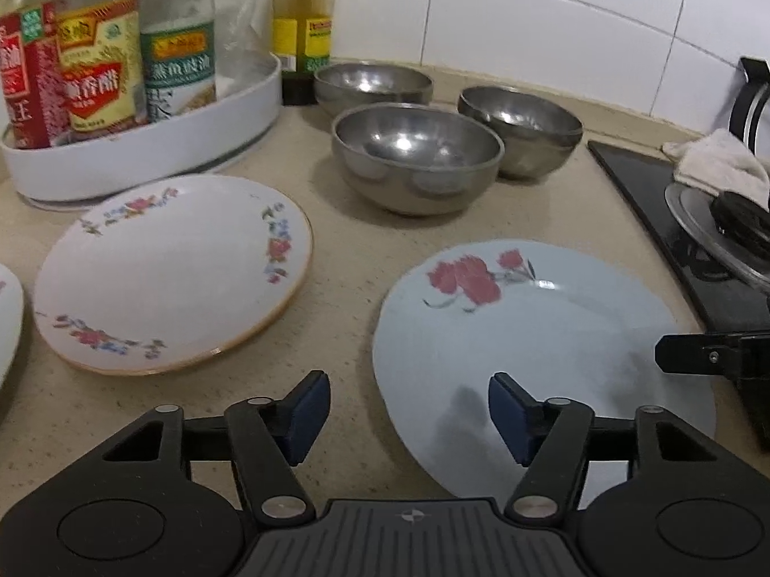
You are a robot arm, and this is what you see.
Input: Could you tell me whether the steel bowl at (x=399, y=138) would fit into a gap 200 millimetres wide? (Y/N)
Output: Y
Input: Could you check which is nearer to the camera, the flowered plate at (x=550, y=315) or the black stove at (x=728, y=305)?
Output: the flowered plate
